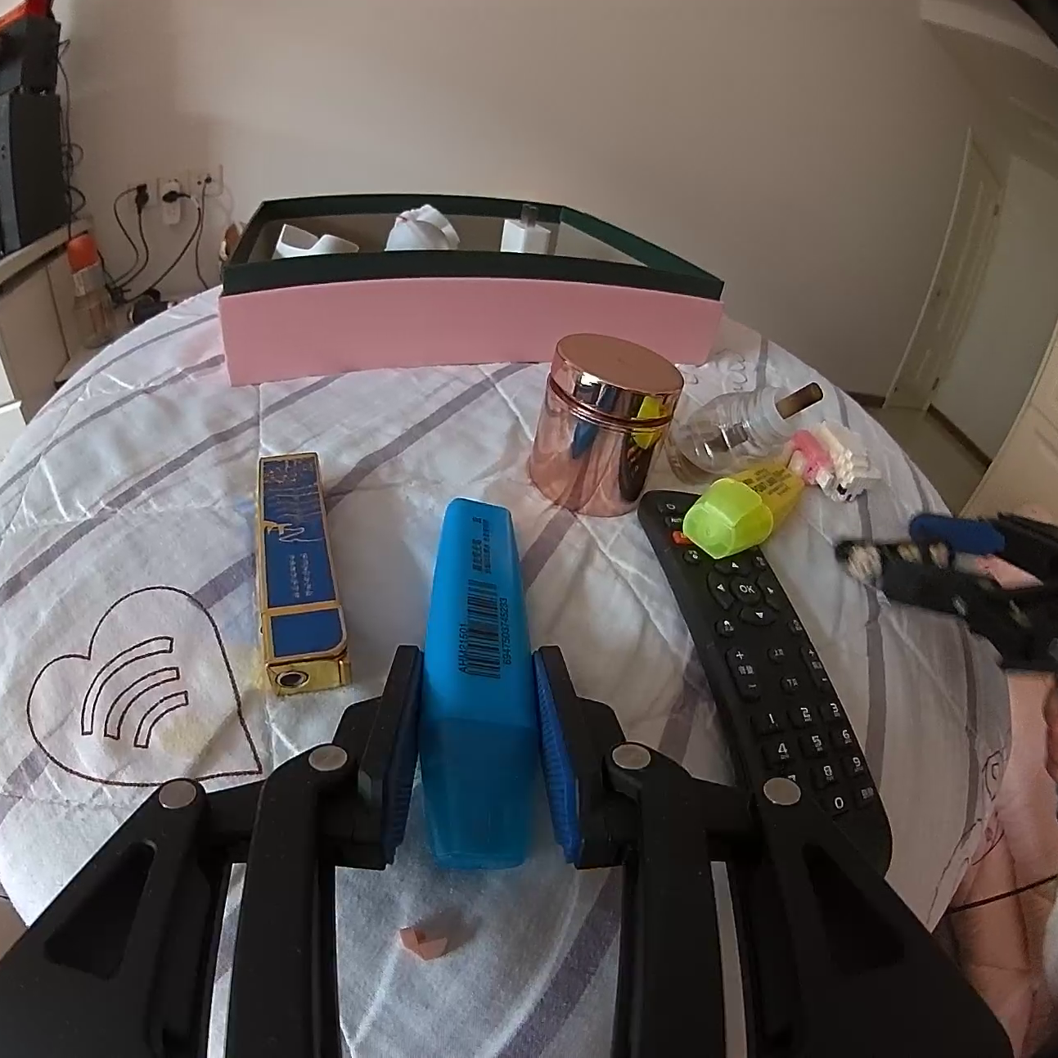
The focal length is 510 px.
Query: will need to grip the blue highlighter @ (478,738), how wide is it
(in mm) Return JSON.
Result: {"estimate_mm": 24}
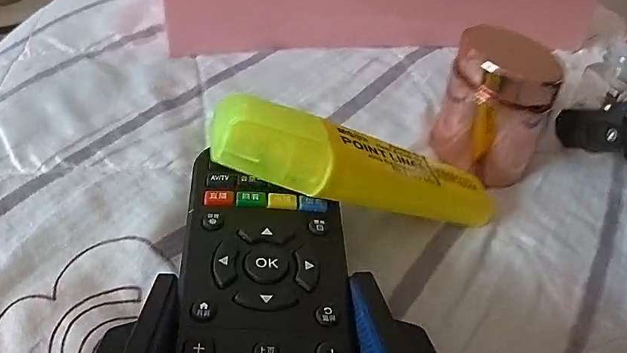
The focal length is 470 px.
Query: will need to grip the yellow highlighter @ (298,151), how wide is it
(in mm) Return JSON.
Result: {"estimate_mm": 21}
